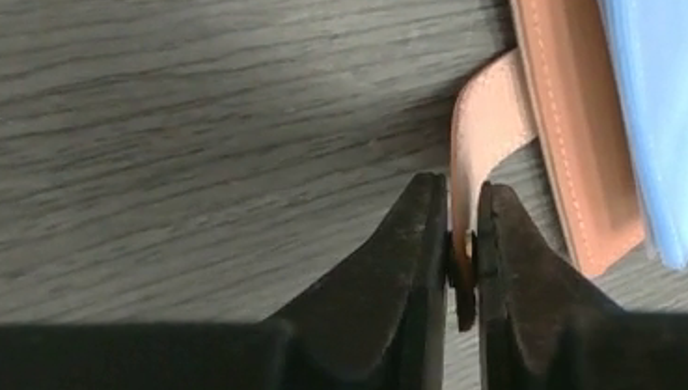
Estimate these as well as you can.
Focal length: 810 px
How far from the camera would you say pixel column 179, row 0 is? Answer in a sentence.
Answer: The estimated depth of pixel column 179, row 0 from the camera is 128 millimetres.
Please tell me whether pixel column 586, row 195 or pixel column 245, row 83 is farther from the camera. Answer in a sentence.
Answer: Between pixel column 586, row 195 and pixel column 245, row 83, the one lying at greater depth is pixel column 586, row 195.
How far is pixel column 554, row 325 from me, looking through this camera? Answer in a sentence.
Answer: The camera is separated from pixel column 554, row 325 by 80 millimetres.
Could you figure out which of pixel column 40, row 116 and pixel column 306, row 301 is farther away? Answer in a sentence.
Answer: Comparing pixel column 40, row 116 with pixel column 306, row 301, the object at greater depth is pixel column 40, row 116.
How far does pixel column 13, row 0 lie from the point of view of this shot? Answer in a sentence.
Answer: From the lens, pixel column 13, row 0 is about 119 millimetres away.
